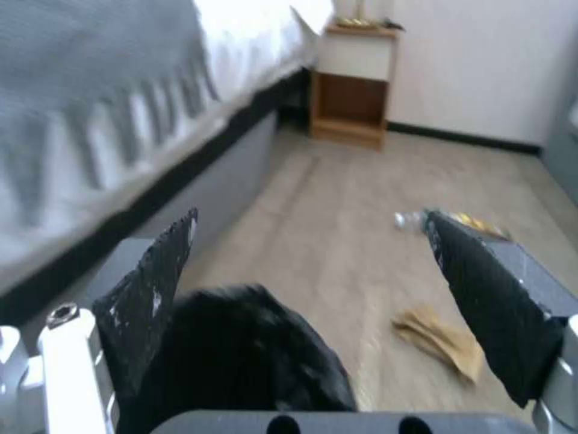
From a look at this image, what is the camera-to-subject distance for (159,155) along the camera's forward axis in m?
0.515

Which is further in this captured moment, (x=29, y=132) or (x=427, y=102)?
(x=427, y=102)

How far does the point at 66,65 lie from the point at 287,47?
0.853 metres

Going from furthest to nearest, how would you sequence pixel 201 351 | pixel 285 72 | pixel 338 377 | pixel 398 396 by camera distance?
pixel 285 72
pixel 398 396
pixel 201 351
pixel 338 377

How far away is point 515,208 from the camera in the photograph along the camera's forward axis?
1.165 metres

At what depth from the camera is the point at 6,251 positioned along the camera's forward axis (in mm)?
317

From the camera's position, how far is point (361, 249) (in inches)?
36.64

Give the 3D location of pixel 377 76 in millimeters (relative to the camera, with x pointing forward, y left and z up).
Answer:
(1421, -423, 520)

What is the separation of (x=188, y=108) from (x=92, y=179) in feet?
0.771

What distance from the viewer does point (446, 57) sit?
1571 millimetres

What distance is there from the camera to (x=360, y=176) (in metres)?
1.313

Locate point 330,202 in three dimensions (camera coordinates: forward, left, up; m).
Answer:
(1.138, -0.153, 0.049)

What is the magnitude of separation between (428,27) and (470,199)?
31.15 inches

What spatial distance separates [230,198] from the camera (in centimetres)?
94.8

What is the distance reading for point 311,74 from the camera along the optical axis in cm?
160.1

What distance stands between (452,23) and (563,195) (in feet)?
2.649

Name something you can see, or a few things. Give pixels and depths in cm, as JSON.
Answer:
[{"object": "black bag", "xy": [241, 355], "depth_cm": 36.1}]

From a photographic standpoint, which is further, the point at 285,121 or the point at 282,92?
the point at 285,121
